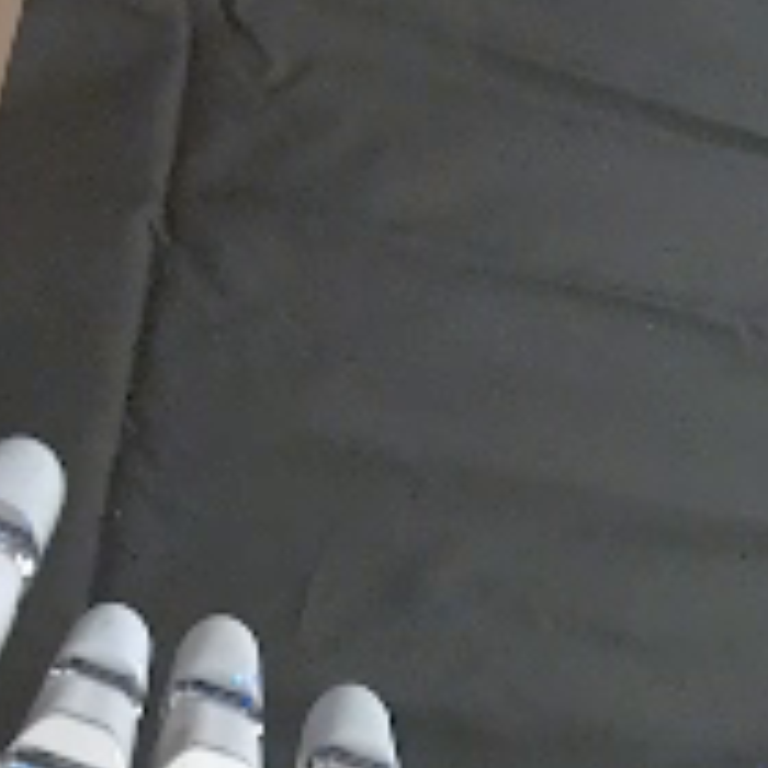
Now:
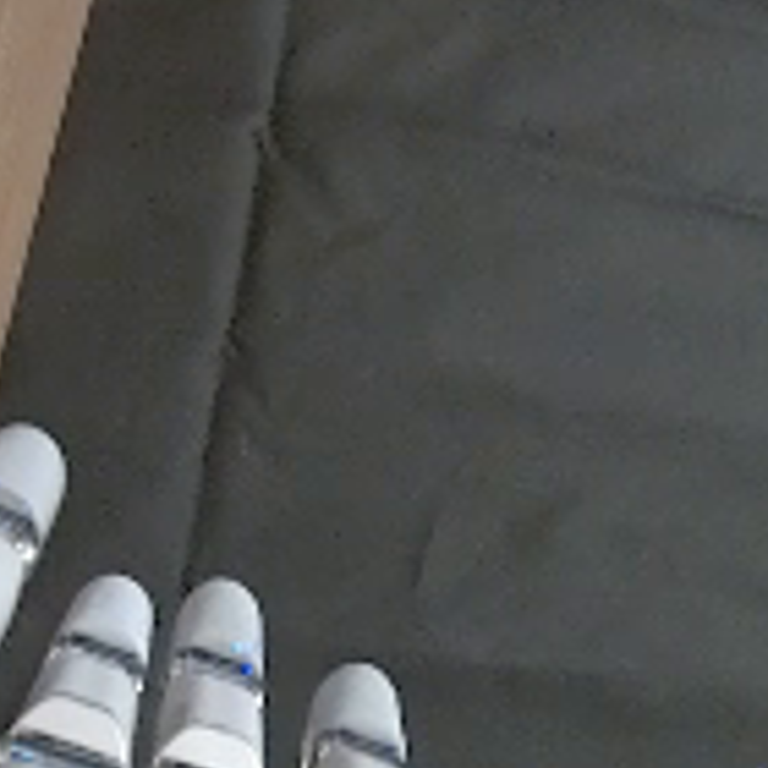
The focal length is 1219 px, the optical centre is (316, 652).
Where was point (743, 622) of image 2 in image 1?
[591, 662]
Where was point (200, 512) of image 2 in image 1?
[99, 567]
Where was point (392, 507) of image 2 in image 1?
[273, 562]
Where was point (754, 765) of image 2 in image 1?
out of view
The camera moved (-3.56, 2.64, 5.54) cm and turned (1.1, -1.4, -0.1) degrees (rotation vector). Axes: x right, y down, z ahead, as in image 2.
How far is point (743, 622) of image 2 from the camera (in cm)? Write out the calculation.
Match in image 1: (591, 662)
Lens distortion: small
With the camera's turn undone = (591, 662) rotated by (-1.1, 1.4, 0.1) degrees = (623, 686)
Disparity in x = 623 - 743 = -120 px
Pixels from centre = 623 - 316 = 307 px
Depth = (focal length * move right - pixels from centre * move ahead) / disparity = (1219 * (-3.56) - 307 * 5.54) / (-120) = (-4339.64 - 1700.78) / (-120) = -6040.42 / (-120) = 50.3 cm
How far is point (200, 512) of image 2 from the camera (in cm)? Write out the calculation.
Match in image 1: (99, 567)
Lens distortion: small, but non-square pixels can throw off triangulation
Depth ≈ 46.7 cm
